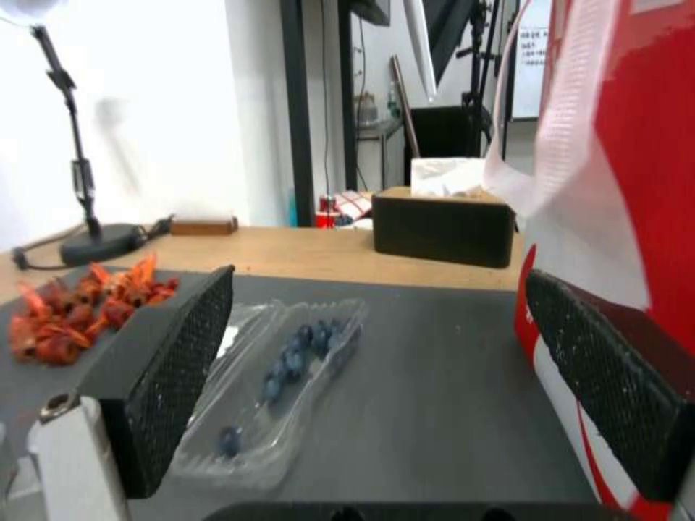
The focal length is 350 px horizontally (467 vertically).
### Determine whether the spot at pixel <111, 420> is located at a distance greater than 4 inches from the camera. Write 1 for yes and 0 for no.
0

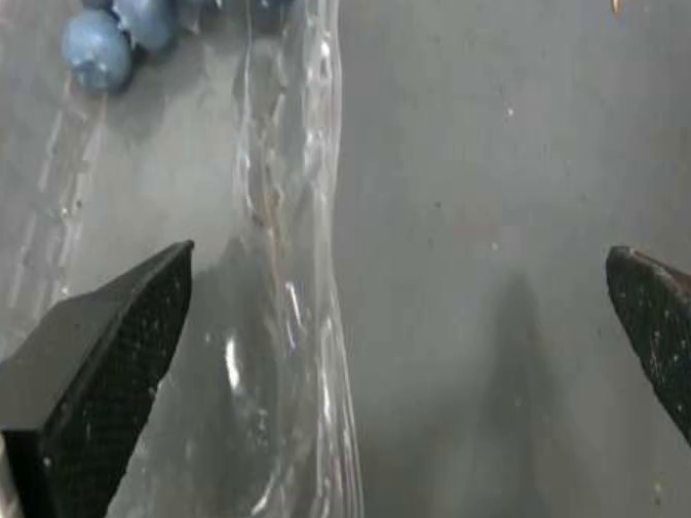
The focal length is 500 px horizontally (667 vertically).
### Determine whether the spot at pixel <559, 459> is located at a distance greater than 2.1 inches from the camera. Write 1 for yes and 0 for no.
1

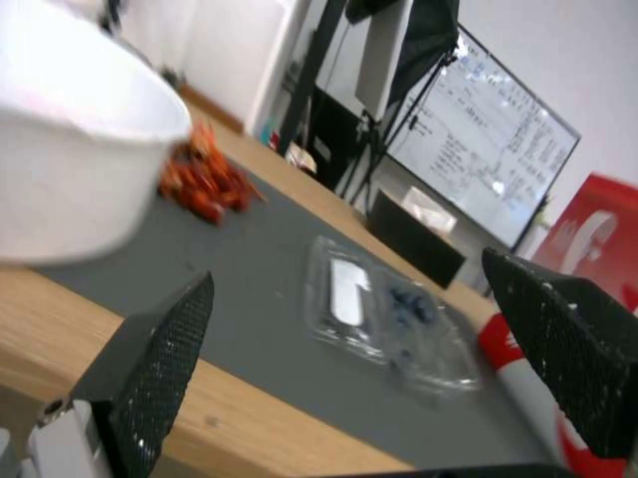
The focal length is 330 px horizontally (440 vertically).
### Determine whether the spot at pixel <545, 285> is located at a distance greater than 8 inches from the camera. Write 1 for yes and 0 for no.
0

